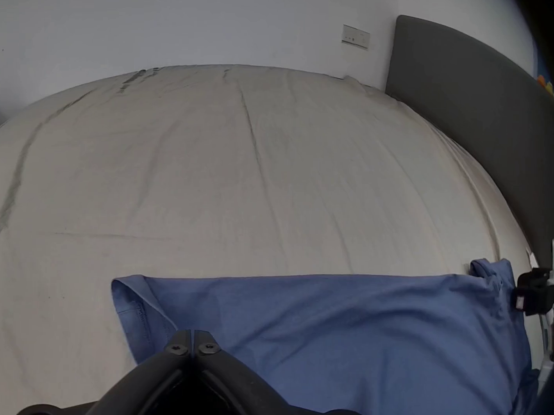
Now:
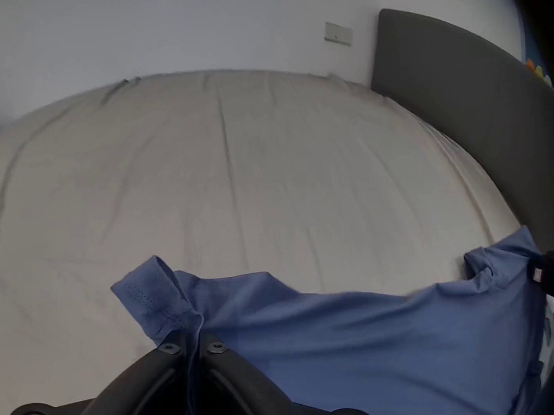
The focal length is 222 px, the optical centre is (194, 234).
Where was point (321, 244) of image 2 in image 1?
[348, 236]
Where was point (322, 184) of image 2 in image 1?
[346, 180]
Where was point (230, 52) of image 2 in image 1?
[249, 48]
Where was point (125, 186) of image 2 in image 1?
[151, 170]
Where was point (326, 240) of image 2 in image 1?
[352, 232]
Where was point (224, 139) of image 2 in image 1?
[249, 131]
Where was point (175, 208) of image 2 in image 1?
[205, 193]
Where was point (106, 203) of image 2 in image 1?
[131, 185]
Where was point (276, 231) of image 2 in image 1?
[306, 221]
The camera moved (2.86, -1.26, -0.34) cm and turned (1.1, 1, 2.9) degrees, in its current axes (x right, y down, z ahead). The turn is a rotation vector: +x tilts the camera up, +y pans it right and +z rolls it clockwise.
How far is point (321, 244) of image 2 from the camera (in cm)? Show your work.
Same point in image 1: (348, 236)
Lens distortion: too large to triangulate
Depth ~ 20.9 cm
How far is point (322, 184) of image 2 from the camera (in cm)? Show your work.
Same point in image 1: (346, 180)
Lens distortion: too large to triangulate
Depth ~ 26.8 cm
